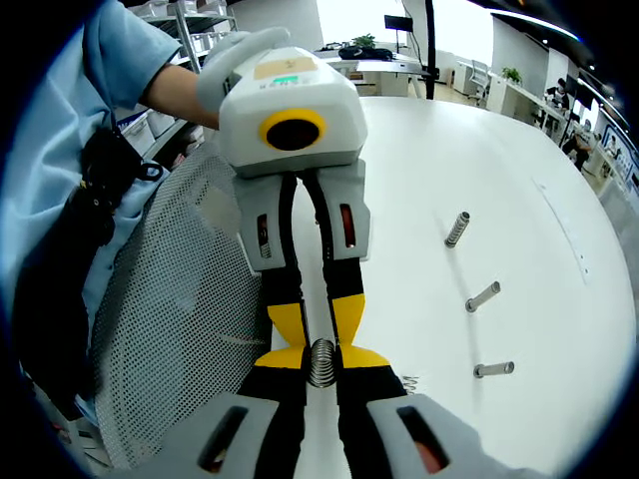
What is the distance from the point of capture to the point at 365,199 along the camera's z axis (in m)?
0.304

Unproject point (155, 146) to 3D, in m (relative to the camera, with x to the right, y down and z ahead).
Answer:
(-1.101, -0.663, 0.928)

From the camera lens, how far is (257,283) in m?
0.264

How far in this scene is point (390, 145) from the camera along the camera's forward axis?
0.383 m

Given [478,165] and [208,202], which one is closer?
[208,202]

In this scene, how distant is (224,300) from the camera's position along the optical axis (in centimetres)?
21.7

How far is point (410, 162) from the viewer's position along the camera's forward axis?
34.5cm

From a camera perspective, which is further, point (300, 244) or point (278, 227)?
point (300, 244)

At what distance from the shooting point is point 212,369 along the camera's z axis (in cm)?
16.6

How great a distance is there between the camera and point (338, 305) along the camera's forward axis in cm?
12.3

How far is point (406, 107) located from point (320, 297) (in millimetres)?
616

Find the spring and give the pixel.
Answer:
(319, 362)

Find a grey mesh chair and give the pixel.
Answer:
[171,330]

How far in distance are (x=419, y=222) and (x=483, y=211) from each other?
12.8 centimetres

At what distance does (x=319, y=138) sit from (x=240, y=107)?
0.123 feet

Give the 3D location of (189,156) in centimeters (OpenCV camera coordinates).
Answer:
(-16.0, -10.9, 19.7)

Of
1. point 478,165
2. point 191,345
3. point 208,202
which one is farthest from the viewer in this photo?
point 478,165

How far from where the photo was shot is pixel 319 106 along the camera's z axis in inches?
2.63

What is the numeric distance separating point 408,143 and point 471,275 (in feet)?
1.006
